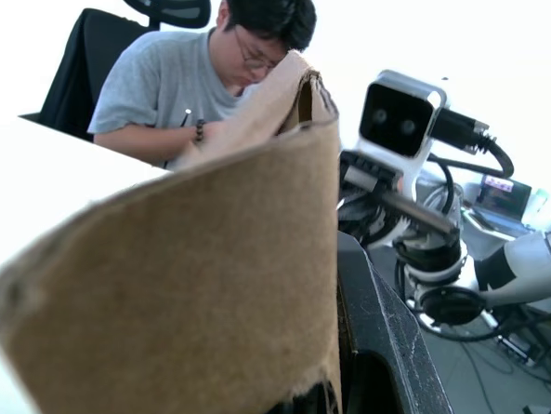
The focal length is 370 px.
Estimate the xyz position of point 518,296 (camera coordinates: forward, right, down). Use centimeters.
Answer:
(35.2, 23.8, 8.7)

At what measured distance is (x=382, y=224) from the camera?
0.224m

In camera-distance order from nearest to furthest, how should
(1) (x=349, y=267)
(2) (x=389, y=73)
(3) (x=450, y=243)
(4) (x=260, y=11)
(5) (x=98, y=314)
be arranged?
(5) (x=98, y=314) < (1) (x=349, y=267) < (2) (x=389, y=73) < (3) (x=450, y=243) < (4) (x=260, y=11)

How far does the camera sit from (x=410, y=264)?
0.347 m

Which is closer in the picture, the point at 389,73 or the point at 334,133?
the point at 334,133

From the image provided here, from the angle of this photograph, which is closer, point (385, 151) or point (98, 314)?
point (98, 314)

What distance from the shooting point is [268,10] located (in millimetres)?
769

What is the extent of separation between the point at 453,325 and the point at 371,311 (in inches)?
15.13

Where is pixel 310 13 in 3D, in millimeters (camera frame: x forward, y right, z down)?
(792, 77, -420)

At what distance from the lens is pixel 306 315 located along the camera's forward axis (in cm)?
6.1

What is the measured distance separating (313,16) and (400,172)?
70.8cm

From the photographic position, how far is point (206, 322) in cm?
5.7

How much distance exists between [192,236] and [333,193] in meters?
0.026

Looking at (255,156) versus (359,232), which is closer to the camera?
(255,156)

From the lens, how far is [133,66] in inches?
33.99

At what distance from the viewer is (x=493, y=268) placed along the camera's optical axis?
36.8 cm

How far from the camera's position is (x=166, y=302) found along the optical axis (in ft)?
0.179

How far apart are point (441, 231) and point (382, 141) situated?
6.1 cm

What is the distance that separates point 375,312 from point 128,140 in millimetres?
945

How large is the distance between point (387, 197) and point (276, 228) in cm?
16.4

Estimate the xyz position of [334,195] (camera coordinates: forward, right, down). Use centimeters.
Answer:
(6.6, 1.1, -0.2)

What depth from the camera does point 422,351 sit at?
6.2 centimetres

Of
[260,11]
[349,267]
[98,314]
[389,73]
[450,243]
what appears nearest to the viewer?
[98,314]
